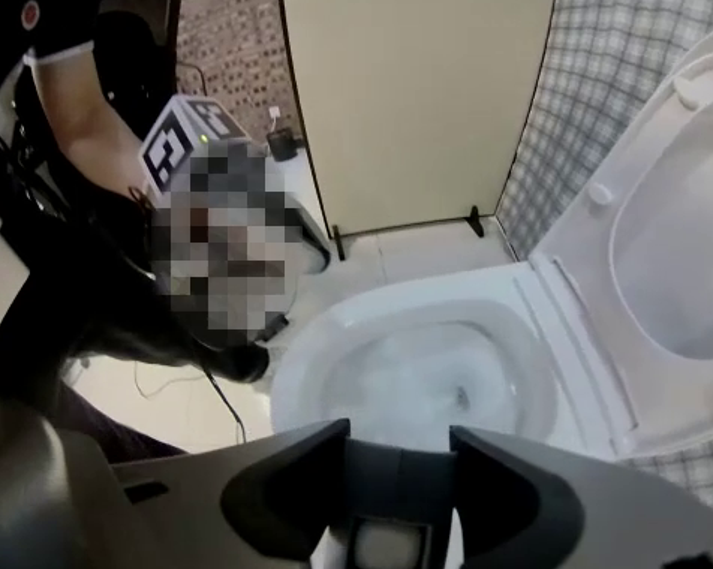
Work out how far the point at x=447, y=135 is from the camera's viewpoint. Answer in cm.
Roughly 75 centimetres from the viewpoint.

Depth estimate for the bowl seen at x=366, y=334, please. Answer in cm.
I'd say 36 centimetres.

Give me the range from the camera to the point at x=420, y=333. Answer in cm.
The depth is 43 centimetres.

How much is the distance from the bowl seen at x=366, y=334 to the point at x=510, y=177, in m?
Straight line: 1.04 metres.

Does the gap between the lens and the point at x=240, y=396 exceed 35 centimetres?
Yes

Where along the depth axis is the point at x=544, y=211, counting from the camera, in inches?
About 25 inches from the camera.

